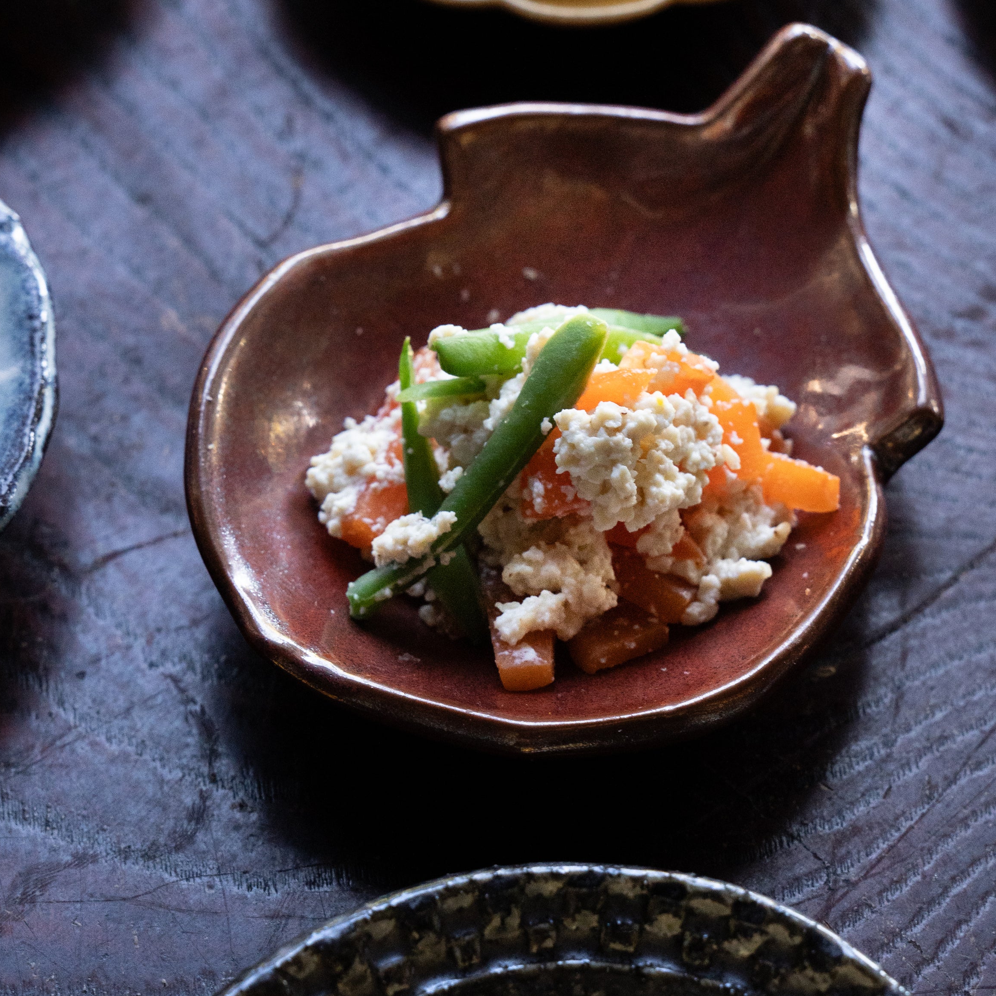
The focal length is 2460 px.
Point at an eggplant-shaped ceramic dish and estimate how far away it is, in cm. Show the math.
Location: (576, 242)
Edges: (233, 604), (853, 196)
Span in pixels = sqrt((853 - 233)**2 + (604 - 196)**2) = 742 px
Actual span ~ 9.8 cm
Depth = focal length * actual span / span in pixels = 2460 * 9.8 / 742 = 32.5 cm
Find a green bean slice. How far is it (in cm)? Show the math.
Location: (426, 505)
Edges: (406, 337), (476, 644)
Span in pixels = sqrt((476 - 406)**2 + (644 - 337)**2) = 315 px
Actual span ~ 3.8 cm
Depth = focal length * actual span / span in pixels = 2460 * 3.8 / 315 = 29.7 cm
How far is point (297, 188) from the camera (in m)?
0.367
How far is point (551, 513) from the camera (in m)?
0.299
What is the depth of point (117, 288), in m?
0.352
